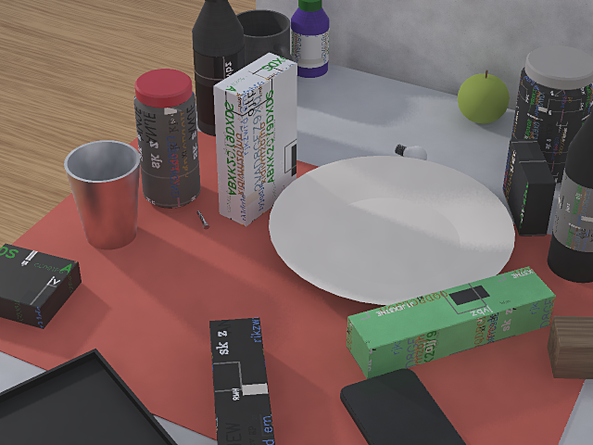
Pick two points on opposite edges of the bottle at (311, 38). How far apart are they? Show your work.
True span ~ 4.8 cm
Endpoints: (291, 38), (328, 38)
Apparent span = 328 - 291 = 37 px
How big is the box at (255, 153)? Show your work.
True span ~ 17.0 cm
Endpoints: (255, 61), (255, 219)
Apparent span = 219 - 61 = 158 px
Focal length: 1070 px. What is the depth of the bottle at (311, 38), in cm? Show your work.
Depth = focal length * true span / apparent span = 1070 * 4.8 / 37 = 138.8 cm
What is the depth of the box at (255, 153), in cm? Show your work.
Depth = focal length * true span / apparent span = 1070 * 17.0 / 158 = 115.1 cm
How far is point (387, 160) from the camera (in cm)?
121.3
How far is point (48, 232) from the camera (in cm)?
114.1
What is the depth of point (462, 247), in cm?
111.6
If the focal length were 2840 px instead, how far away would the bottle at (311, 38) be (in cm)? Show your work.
Depth = focal length * true span / apparent span = 2840 * 4.8 / 37 = 368.4 cm
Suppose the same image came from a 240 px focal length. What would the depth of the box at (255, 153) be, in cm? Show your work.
Depth = focal length * true span / apparent span = 240 * 17.0 / 158 = 25.8 cm
